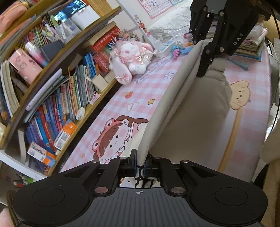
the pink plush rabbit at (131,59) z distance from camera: 52.1 cm
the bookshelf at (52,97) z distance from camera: 49.5 cm
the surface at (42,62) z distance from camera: 38.2 cm
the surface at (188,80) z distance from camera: 12.8 cm
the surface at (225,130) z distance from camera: 22.7 cm
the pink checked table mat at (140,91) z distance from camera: 48.9 cm
